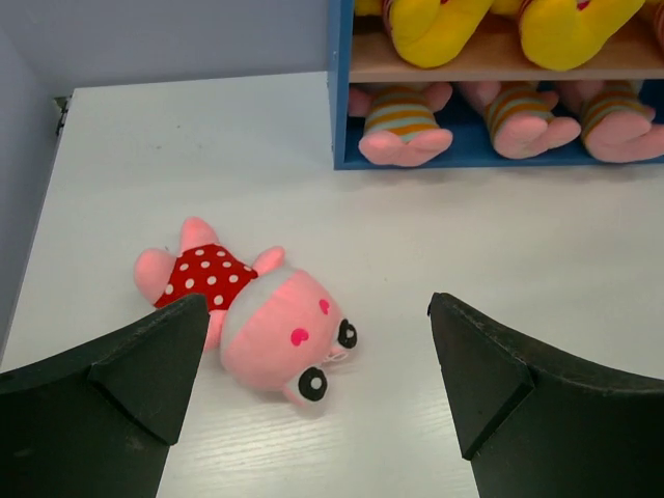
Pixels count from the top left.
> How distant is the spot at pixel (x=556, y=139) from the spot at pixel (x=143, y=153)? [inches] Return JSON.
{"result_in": 19.9}
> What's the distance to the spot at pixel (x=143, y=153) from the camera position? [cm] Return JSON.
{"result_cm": 51.5}
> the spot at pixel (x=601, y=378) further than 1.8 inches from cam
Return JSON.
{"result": true}
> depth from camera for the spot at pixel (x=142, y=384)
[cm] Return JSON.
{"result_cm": 9.9}
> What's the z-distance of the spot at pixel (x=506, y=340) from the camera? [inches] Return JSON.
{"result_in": 3.7}
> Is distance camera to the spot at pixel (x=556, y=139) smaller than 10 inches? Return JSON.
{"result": false}
